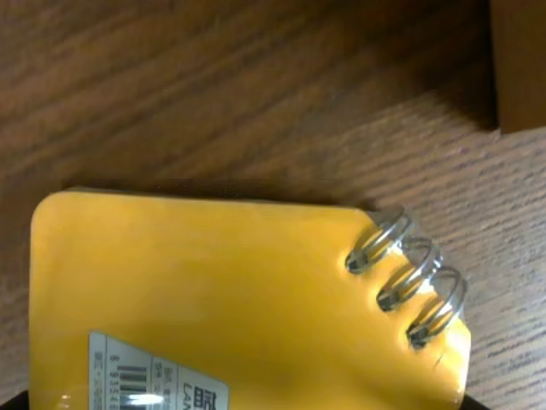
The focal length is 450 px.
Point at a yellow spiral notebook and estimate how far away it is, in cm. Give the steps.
Pixel: (250, 335)
Edges: (31, 345), (468, 345)
Size in the image = 468 - 31 = 437 px
True size ≈ 7.7 cm
Distance = focal length × true size / size in the image = 450 × 7.7 / 437 = 7.9 cm
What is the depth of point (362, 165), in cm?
9.1
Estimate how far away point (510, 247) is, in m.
0.09
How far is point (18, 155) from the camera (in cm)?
9.1
